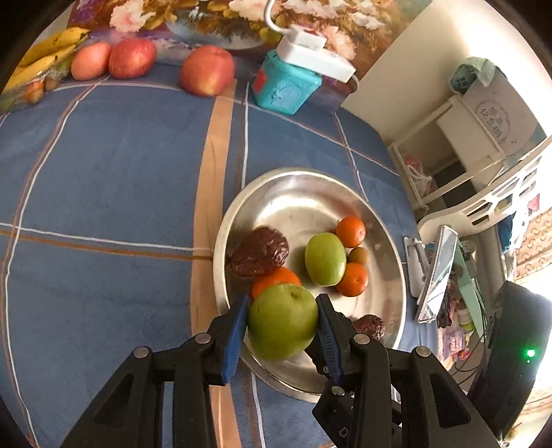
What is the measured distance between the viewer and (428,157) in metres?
0.57

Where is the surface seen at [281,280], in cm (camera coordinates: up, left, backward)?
(-2.9, -0.2, -15.7)

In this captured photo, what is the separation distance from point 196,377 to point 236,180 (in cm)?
18.1

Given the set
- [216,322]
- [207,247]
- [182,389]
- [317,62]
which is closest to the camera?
[182,389]

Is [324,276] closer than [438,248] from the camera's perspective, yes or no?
Yes

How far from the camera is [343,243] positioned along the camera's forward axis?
233 mm

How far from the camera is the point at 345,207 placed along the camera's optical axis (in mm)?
253

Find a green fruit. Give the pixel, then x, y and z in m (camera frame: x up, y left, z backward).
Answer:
(283, 322), at (-0.038, -0.002, -0.096)

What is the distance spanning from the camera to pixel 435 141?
49.0cm

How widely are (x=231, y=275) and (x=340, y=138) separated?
0.33m

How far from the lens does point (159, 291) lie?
0.14 m

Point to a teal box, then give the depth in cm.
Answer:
(285, 84), 23.6 cm

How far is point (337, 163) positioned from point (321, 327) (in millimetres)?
276

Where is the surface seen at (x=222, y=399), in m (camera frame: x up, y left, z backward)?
(-0.124, 0.045, -0.129)

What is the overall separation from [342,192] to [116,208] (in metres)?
0.24

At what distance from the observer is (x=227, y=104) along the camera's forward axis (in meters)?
0.24

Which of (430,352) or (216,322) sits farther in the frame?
(216,322)

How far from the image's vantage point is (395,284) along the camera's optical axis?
0.24 metres

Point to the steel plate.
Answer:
[297, 203]

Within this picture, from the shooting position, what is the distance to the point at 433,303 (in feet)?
0.91
